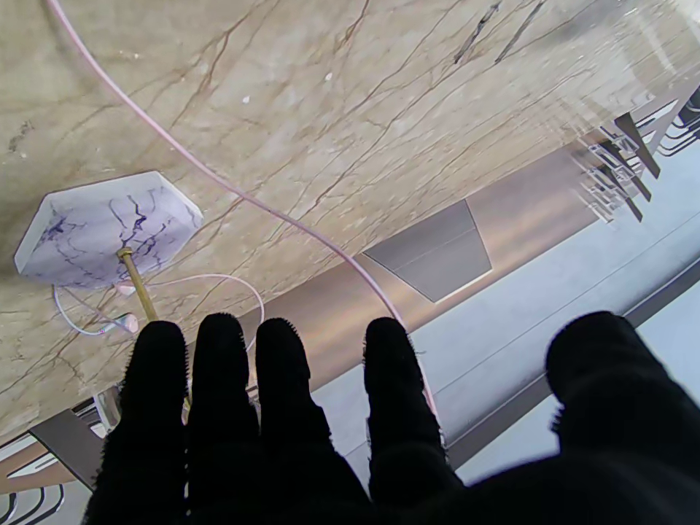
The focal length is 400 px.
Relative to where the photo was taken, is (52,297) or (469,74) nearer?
(52,297)

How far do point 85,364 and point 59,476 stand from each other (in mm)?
217

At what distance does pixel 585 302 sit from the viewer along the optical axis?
67.6 cm

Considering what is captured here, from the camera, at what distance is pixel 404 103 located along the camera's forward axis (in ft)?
0.96

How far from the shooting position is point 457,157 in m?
0.46

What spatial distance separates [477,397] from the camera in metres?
0.58

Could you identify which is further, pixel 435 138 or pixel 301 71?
pixel 435 138

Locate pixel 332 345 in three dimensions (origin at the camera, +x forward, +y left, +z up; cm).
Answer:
(55.2, 2.6, -11.6)

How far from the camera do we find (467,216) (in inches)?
27.00

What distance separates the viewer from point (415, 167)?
1.334 ft

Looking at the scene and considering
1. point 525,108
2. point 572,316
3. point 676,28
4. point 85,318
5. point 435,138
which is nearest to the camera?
point 85,318

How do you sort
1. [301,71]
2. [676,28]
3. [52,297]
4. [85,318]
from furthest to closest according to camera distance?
[676,28] → [85,318] → [52,297] → [301,71]

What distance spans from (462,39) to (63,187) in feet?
0.82

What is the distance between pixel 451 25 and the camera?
24.6cm

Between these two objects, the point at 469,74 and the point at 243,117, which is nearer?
the point at 243,117

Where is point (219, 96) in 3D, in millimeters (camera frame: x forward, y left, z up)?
(186, 63, 80)

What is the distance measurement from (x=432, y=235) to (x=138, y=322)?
1.509ft

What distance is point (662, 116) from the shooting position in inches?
37.23

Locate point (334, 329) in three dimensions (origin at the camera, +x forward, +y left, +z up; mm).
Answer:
(562, 24, -95)

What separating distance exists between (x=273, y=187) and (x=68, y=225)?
0.14 meters

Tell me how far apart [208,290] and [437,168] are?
277 mm

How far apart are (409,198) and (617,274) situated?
1.469 feet

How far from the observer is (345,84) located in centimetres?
23.3
